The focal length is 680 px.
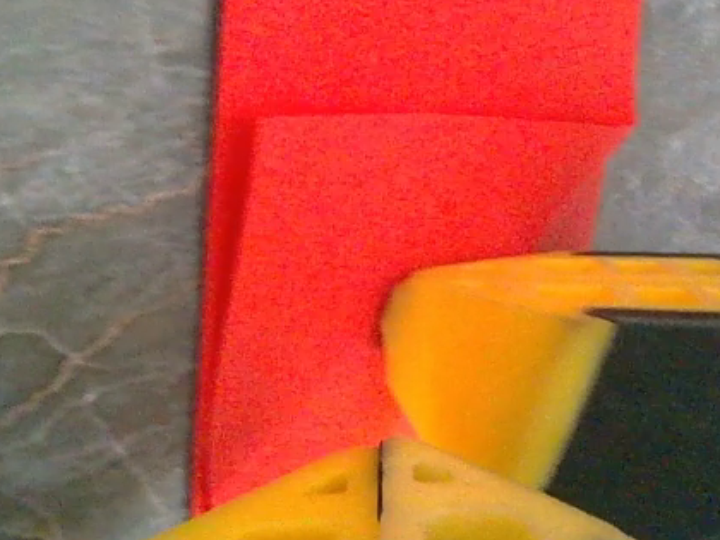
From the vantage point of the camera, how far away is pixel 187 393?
95 millimetres

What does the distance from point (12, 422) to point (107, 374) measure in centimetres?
1.1

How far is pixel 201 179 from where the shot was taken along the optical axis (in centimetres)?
8.6

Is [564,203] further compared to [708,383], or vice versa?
[564,203]

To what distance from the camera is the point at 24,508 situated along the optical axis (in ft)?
0.277

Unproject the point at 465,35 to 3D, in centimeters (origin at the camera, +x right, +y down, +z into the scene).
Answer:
(1.7, -3.9, 10.8)

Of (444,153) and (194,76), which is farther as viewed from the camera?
(444,153)

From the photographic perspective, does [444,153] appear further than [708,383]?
Yes

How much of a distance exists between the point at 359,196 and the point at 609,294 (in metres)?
0.040

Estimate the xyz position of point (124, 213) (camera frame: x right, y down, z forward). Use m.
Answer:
(-0.028, -0.007, 0.081)

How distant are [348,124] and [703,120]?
0.123 metres

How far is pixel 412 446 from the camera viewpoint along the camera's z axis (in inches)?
3.49

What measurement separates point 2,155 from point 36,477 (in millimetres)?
39

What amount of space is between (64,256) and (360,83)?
47 mm

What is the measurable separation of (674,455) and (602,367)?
0.55 inches

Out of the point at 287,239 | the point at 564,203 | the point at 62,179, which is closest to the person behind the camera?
the point at 62,179

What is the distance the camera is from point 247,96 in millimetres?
86

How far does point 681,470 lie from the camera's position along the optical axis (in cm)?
8.3

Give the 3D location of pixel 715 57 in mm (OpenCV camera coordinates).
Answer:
(93, -56, 169)

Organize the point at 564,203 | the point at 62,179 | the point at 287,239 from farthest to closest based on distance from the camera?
the point at 564,203
the point at 287,239
the point at 62,179

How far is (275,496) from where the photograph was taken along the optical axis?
7.7 cm

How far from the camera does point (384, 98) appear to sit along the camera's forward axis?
10.1 cm

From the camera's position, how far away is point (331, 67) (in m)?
0.093
